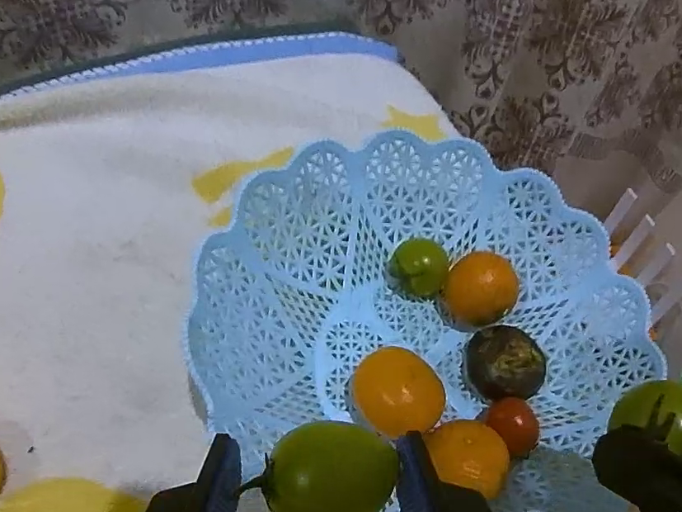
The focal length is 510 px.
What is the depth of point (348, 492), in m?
0.109
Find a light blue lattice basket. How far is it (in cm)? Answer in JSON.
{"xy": [292, 291], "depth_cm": 24.3}
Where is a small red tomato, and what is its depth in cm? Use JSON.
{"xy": [508, 419], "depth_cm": 20.9}
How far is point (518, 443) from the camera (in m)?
0.206
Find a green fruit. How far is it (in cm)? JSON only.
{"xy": [663, 407], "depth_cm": 12.2}
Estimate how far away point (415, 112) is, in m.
0.337
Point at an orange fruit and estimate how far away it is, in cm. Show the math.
Pixel: (397, 392)
Opposite edges: (371, 352), (422, 430)
Apparent span = √((422 − 371)² + (430 − 352)²) = 93 px
Physical span ≈ 3.9 cm
Distance from the camera = focal length × physical span / apparent span = 510 × 3.9 / 93 = 21.4 cm
